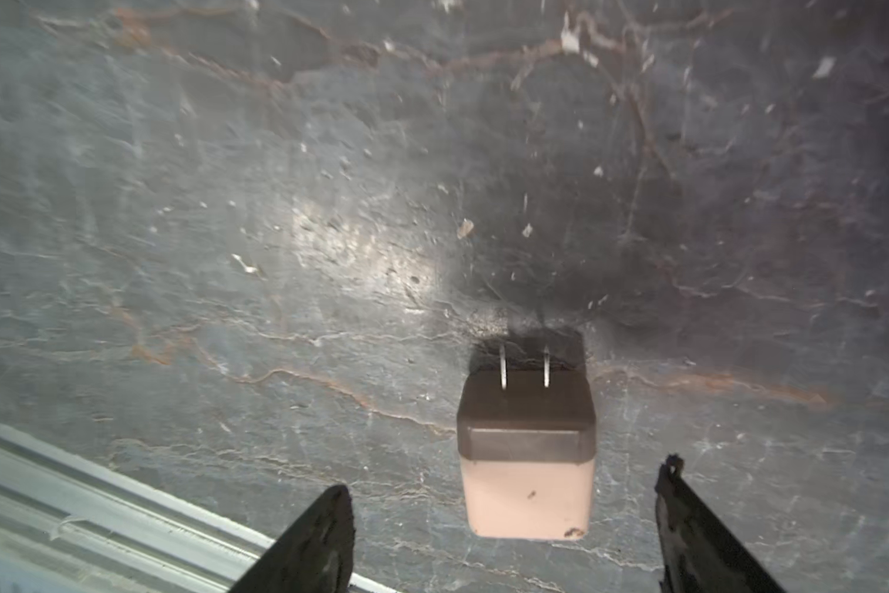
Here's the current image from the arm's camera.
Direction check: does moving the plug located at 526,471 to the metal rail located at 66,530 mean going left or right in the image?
left
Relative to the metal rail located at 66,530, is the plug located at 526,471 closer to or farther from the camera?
closer
